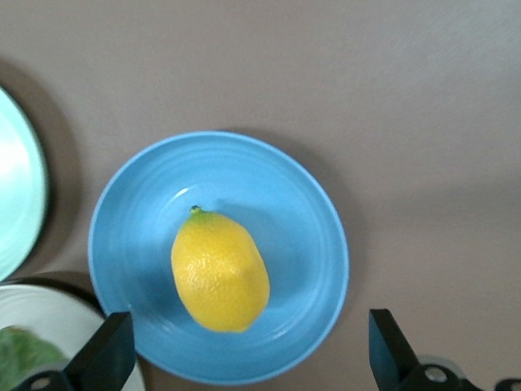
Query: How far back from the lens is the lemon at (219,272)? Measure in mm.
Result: 261 millimetres, roughly.
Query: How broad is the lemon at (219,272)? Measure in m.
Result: I'd put it at 0.074 metres.
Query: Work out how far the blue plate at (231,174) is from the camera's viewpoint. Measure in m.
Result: The camera is 0.302 metres from the blue plate at (231,174).
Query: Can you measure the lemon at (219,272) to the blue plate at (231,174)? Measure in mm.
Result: 76 millimetres
